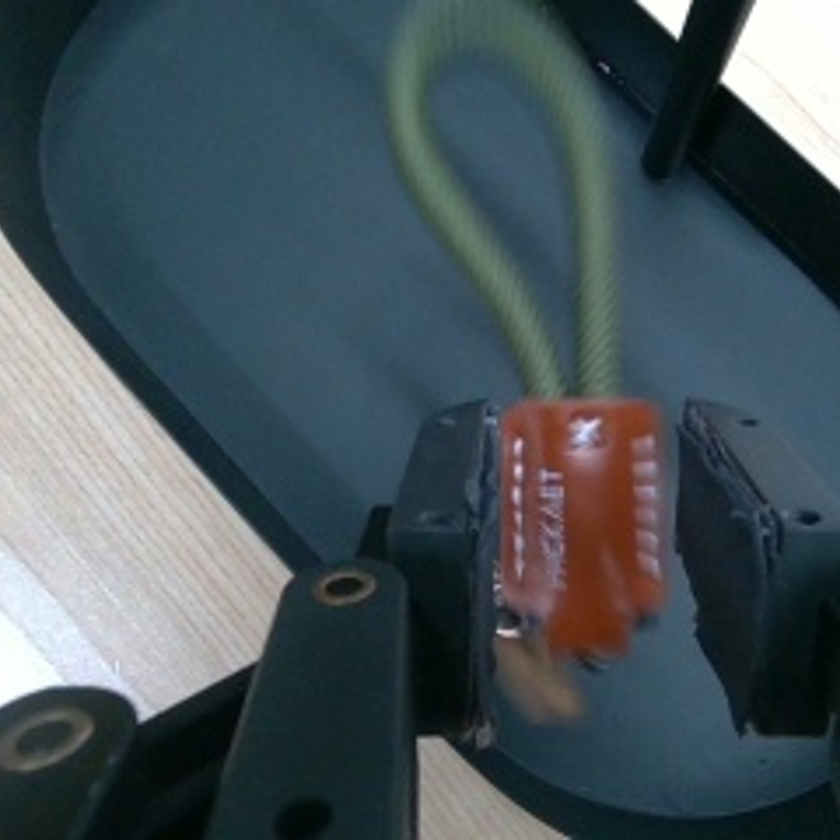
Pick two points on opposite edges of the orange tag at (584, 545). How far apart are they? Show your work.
True span ≈ 3.3 cm
Edge pixels: (584, 400), (584, 656)
Apparent span = 656 - 400 = 256 px
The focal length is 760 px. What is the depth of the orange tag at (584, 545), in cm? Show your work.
Distance from the camera = focal length * true span / apparent span = 760 * 3.3 / 256 = 9.8 cm
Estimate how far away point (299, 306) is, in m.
0.204
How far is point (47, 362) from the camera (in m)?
0.199
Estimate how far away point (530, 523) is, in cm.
9.8
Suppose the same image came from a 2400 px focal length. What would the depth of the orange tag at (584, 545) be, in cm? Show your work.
Distance from the camera = focal length * true span / apparent span = 2400 * 3.3 / 256 = 30.9 cm
